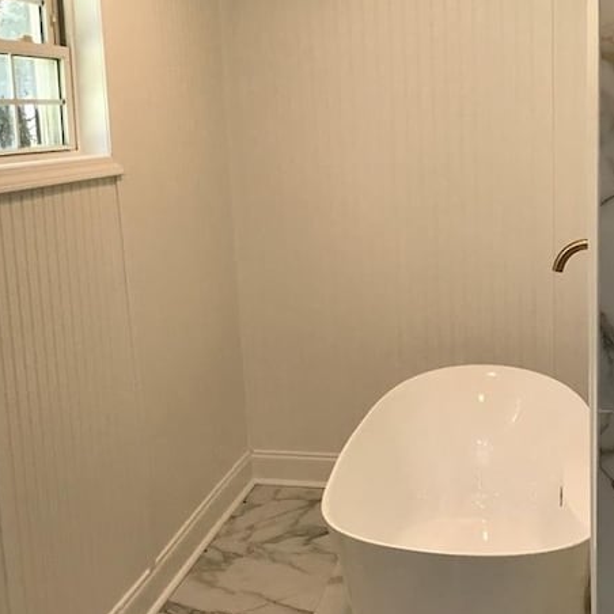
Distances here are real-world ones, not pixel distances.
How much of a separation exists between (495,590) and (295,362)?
187cm

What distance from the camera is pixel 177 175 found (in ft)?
10.7

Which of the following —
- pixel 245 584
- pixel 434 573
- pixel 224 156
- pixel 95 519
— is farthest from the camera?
pixel 224 156

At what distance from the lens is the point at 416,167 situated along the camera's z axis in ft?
12.0

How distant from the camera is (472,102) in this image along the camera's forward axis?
3556 millimetres

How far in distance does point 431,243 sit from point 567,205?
0.52m

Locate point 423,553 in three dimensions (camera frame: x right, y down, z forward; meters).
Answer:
(0.27, 0.56, 2.20)

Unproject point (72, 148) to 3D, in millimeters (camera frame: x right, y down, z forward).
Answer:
(-682, -460, 2726)

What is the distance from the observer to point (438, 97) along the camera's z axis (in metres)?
3.58

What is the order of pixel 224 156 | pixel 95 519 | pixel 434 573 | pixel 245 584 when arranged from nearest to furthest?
pixel 434 573 → pixel 95 519 → pixel 245 584 → pixel 224 156

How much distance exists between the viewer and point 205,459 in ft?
11.6

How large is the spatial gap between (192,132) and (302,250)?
712 millimetres

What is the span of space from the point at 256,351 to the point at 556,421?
1289 millimetres

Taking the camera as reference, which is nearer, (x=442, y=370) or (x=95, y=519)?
(x=95, y=519)

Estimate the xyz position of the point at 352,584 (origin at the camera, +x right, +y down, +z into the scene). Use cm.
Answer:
(11, 69, 237)

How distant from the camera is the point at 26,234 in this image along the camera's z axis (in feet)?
7.47

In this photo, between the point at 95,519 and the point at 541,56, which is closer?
the point at 95,519

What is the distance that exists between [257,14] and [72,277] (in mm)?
1656

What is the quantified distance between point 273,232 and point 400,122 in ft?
2.22

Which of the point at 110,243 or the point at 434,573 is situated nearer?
the point at 434,573

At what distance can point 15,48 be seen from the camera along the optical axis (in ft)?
7.97

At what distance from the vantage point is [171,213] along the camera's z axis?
10.6 ft

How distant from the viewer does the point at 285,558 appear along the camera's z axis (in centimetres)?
335
